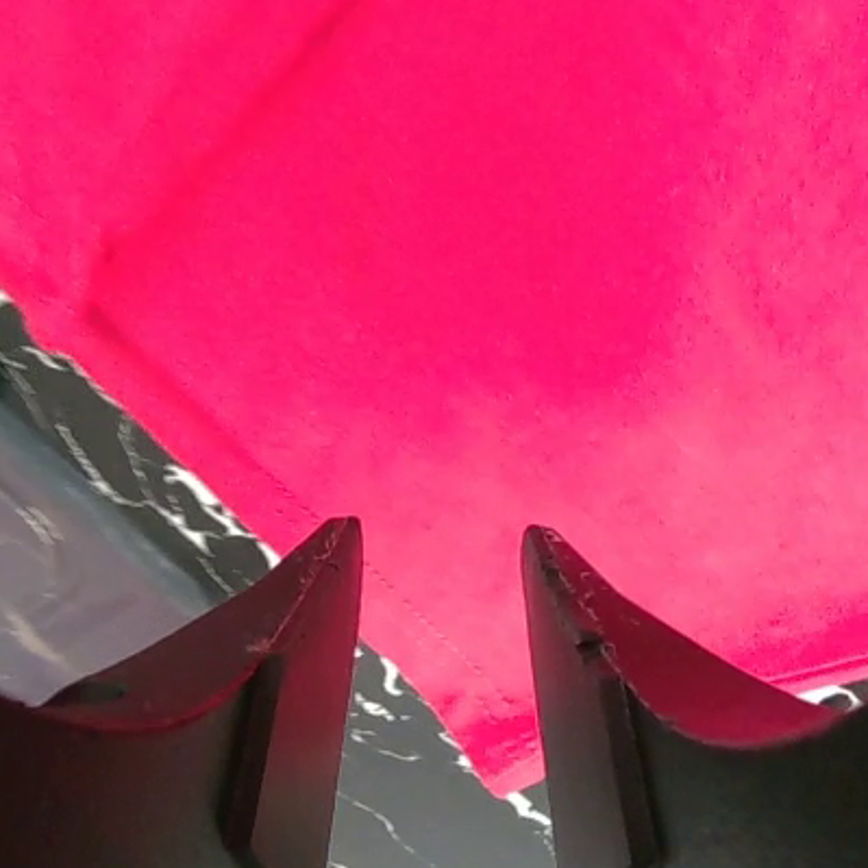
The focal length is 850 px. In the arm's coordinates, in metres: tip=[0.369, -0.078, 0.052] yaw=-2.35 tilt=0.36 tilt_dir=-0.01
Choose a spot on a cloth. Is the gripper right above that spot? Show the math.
Cloth: pixel (697, 242)
Going straight down, the gripper lands at: (491, 421)
Gap right in the image ≈ 0.036 m
Gap up in the image ≈ 0.045 m
Image right, in the arm's axes = (cos(yaw), sin(yaw)) = (cos(-2.35), sin(-2.35)) = (-0.703, -0.711)
Image up, in the arm's axes = (-sin(yaw), cos(yaw)) = (0.711, -0.703)
Move = gap right × image right + gap up × image up = 0.036 × (-0.703, -0.711) + 0.045 × (0.711, -0.703) = (0.007, -0.057) m
Target = tip + move = (0.369, -0.078) + (0.007, -0.057) = (0.376, -0.135) m
Distance to move = √(0.007² + (-0.057)²) = 0.057 m
Lined up (within 0.02 m)? 0.057 ≥ 0.02, so no
